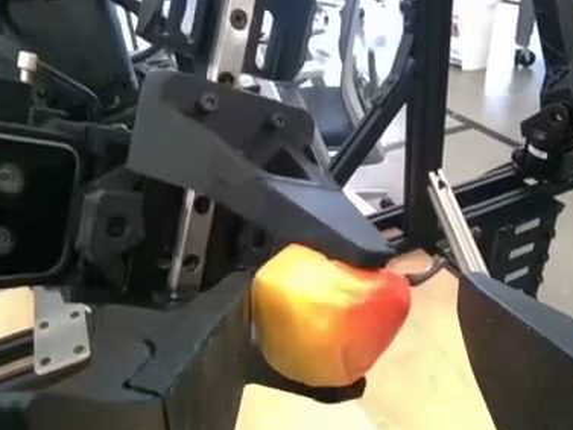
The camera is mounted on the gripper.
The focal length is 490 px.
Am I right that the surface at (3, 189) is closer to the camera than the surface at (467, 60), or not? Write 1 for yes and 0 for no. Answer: 1
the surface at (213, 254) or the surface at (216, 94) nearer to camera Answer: The surface at (216, 94).
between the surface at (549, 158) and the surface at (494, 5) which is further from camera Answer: The surface at (494, 5).
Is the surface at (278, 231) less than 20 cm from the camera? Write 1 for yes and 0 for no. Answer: 1
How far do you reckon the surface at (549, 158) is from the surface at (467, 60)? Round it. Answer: 322 cm.
